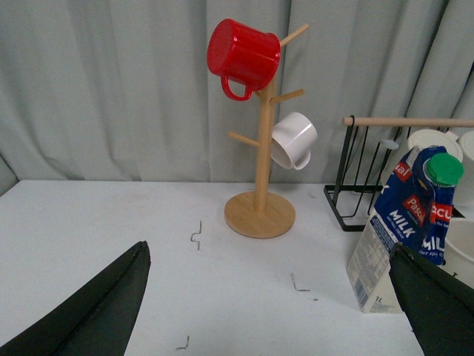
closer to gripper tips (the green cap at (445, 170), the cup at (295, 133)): green cap
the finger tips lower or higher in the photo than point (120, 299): higher
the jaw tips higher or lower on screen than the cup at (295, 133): lower
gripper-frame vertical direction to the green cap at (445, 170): down
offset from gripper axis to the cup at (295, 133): 8.2 cm right and 9.5 cm down
